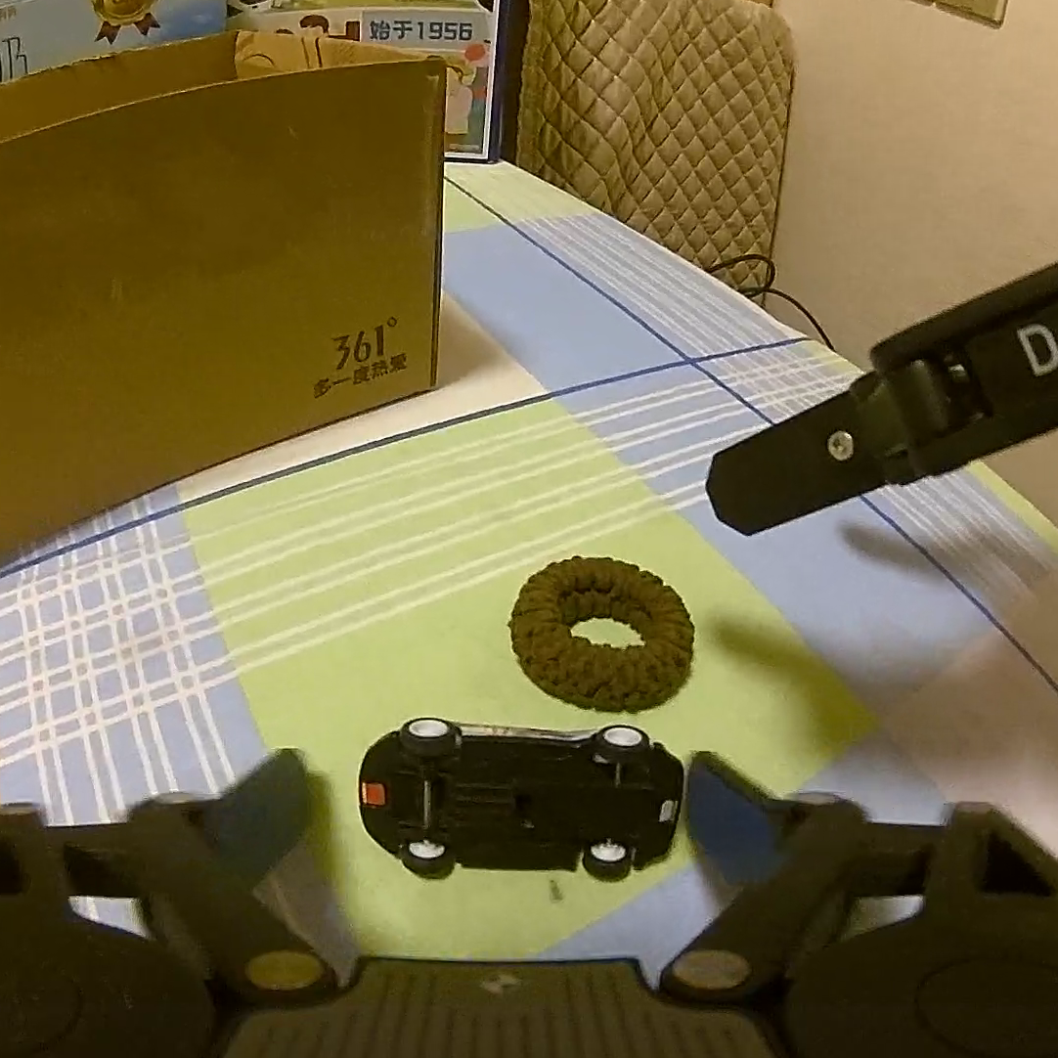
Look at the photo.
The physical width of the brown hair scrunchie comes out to 4.8 cm.
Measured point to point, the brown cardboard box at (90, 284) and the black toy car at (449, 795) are 16.1 cm apart.
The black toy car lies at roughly 14.3 cm from the camera.
